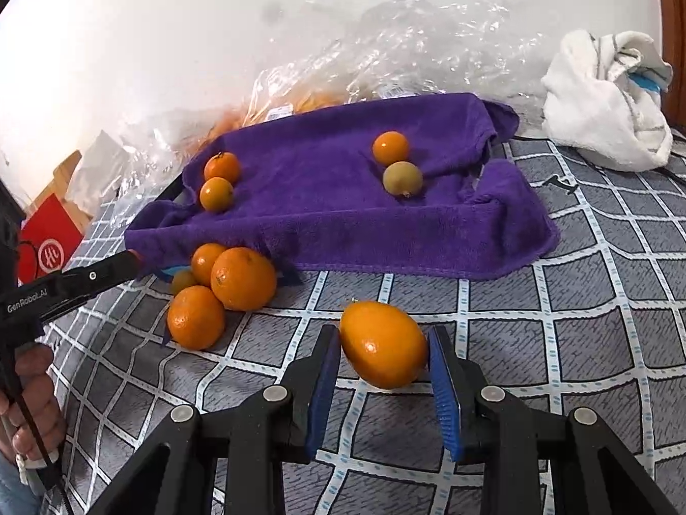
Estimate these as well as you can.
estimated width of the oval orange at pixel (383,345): 2.9 cm
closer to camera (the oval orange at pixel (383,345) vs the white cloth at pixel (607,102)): The oval orange
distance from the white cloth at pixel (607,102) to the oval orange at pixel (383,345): 24.5 cm
